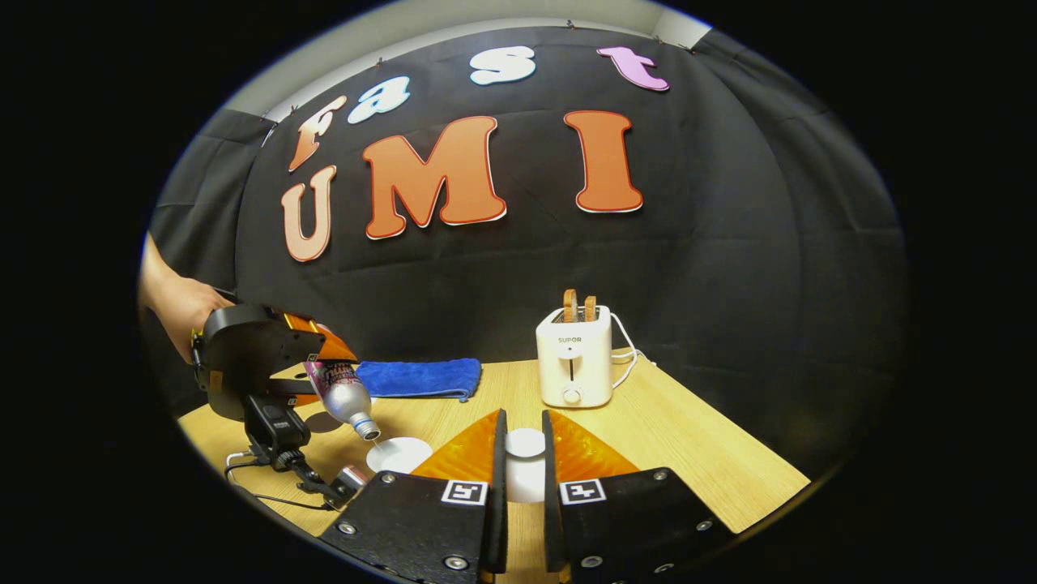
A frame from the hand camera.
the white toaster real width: 11 centimeters
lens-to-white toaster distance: 37 centimeters
